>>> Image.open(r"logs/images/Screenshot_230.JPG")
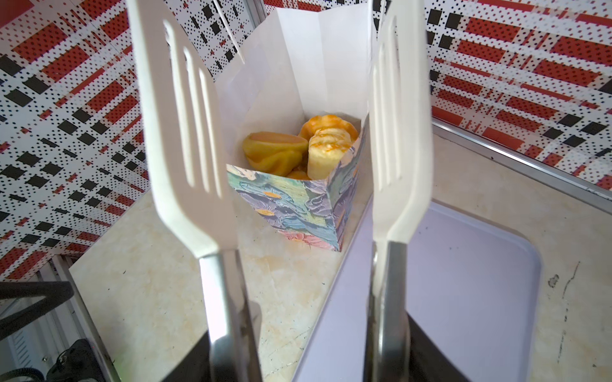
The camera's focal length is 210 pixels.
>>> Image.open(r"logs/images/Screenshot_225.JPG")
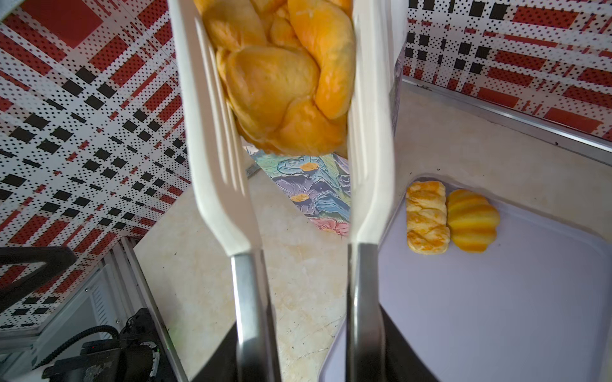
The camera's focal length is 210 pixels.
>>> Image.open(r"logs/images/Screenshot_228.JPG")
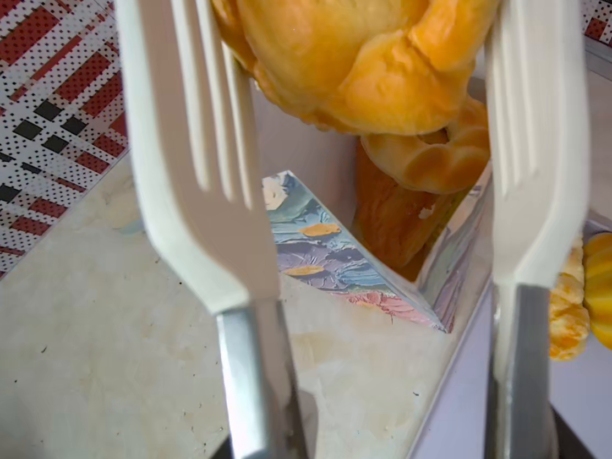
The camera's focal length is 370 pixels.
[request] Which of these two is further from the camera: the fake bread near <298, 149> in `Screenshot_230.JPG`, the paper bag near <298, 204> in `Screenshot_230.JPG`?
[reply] fake bread
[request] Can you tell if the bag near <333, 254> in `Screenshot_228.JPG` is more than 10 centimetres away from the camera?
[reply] yes
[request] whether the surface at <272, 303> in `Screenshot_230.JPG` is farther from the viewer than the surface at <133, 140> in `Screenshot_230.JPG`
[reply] no
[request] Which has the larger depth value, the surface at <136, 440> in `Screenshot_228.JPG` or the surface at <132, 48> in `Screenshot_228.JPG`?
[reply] surface at <136, 440> in `Screenshot_228.JPG`
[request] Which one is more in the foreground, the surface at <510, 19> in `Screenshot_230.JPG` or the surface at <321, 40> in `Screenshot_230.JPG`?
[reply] surface at <321, 40> in `Screenshot_230.JPG`
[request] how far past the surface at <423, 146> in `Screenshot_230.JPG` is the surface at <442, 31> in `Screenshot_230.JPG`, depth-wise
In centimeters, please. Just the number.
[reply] 30.5
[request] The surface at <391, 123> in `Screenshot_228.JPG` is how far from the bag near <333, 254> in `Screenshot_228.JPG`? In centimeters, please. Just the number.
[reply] 12.0
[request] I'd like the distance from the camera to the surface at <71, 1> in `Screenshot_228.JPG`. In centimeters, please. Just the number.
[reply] 47.0
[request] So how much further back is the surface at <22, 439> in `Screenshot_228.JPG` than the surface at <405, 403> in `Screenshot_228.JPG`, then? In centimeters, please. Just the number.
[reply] 14.8
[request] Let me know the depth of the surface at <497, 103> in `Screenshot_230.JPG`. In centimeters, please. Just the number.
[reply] 40.2
